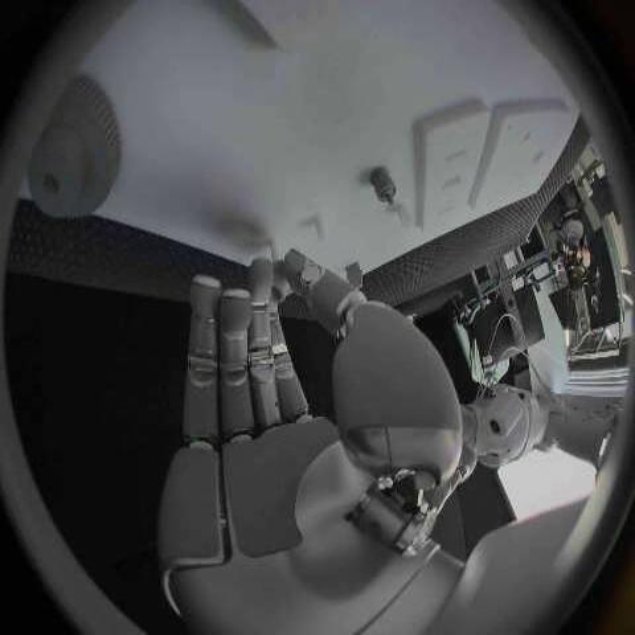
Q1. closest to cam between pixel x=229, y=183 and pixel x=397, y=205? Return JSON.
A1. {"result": "pixel x=229, y=183"}

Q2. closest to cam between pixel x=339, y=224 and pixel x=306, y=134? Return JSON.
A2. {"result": "pixel x=306, y=134"}

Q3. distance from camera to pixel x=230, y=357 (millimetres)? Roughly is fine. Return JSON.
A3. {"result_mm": 88}

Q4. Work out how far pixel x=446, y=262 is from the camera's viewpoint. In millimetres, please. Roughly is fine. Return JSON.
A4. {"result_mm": 319}

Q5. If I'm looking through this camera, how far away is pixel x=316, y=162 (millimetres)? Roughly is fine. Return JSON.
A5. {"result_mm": 88}

